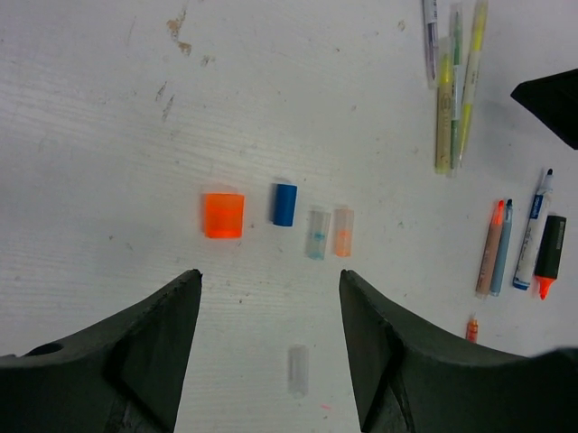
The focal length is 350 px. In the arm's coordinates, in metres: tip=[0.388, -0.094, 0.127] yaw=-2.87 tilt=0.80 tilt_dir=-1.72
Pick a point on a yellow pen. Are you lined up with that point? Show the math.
Yellow pen: pixel (446, 60)
Where the gripper would land, going straight down: (222, 236)
Gap right in the picture: about 0.208 m
Gap up in the picture: about 0.147 m
Picture right, in the arm's axes = (cos(yaw), sin(yaw)) = (cos(-2.87), sin(-2.87)) = (-0.963, -0.268)
Picture up, in the arm's axes = (-sin(yaw), cos(yaw)) = (0.268, -0.963)
Move = gap right * picture right + gap up * picture up = 0.208 * (-0.963, -0.268) + 0.147 * (0.268, -0.963) = (-0.161, -0.197) m
Target = tip + move = (0.388, -0.094) + (-0.161, -0.197) = (0.227, -0.291) m
Distance to move = sqrt((-0.161)^2 + (-0.197)^2) = 0.254 m
Lined up (within 0.02 m)? 0.254 >= 0.02, so no
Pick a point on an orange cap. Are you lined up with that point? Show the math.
Orange cap: pixel (223, 207)
Where the gripper would land, going straight down: (222, 236)
Gap right in the picture: about 0.002 m
Gap up in the picture: about 0.019 m
Picture right, in the arm's axes = (cos(yaw), sin(yaw)) = (cos(-2.87), sin(-2.87)) = (-0.963, -0.268)
Picture up, in the arm's axes = (-sin(yaw), cos(yaw)) = (0.268, -0.963)
Move = gap right * picture right + gap up * picture up = 0.002 * (-0.963, -0.268) + 0.019 * (0.268, -0.963) = (0.003, -0.019) m
Target = tip + move = (0.388, -0.094) + (0.003, -0.019) = (0.391, -0.113) m
Distance to move = sqrt(0.003^2 + (-0.019)^2) = 0.019 m
Lined up (within 0.02 m)? 0.019 < 0.02, so yes
